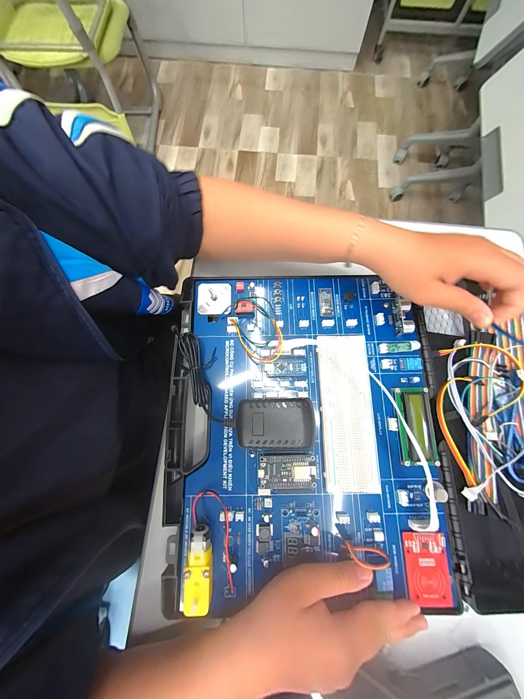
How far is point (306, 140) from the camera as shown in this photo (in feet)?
4.093

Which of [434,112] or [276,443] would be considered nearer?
[276,443]

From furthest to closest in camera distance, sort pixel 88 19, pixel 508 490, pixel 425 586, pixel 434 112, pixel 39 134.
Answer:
1. pixel 434 112
2. pixel 88 19
3. pixel 508 490
4. pixel 425 586
5. pixel 39 134

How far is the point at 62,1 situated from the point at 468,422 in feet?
4.815

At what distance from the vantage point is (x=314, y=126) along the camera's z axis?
4.036 feet

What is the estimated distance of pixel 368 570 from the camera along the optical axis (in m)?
0.208

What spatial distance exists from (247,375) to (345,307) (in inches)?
5.77

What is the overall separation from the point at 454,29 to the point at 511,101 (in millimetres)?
864

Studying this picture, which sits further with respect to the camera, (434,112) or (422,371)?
(434,112)

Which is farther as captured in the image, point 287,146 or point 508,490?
point 287,146

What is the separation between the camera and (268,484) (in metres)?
0.237

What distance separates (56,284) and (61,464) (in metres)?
0.149

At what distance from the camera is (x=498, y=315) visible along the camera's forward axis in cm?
20.2

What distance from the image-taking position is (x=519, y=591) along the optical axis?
0.231 meters

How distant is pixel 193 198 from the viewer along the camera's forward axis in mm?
241

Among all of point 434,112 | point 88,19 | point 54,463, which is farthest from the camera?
point 434,112

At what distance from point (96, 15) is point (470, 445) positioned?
172.5 centimetres

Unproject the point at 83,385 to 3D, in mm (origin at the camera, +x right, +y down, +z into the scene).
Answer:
(-173, 36, 228)

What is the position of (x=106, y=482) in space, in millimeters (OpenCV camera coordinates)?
(-155, 133, 233)

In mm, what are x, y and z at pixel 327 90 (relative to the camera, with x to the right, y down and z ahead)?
(350, -1388, 1255)

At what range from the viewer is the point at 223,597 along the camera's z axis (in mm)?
226

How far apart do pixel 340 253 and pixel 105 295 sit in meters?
0.230

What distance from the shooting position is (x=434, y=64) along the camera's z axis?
1.115 meters
